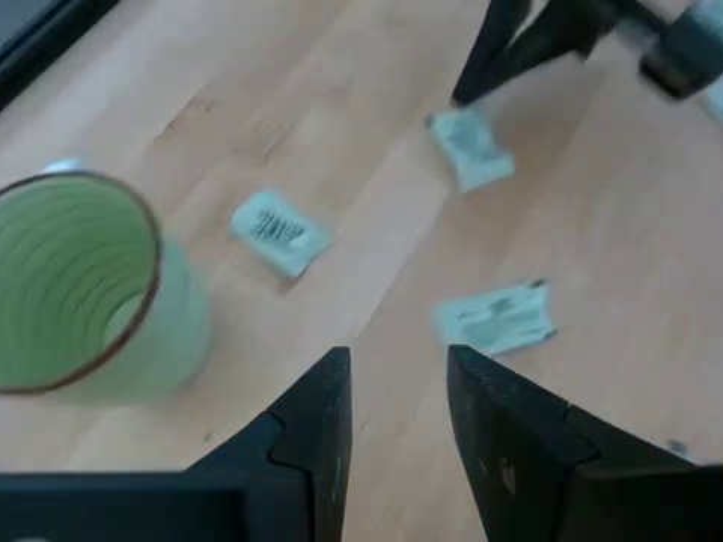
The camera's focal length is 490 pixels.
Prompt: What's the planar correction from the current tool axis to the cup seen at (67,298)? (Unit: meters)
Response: Left 0.149 m, down 0.036 m

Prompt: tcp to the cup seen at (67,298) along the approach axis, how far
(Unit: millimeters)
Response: ~121 mm

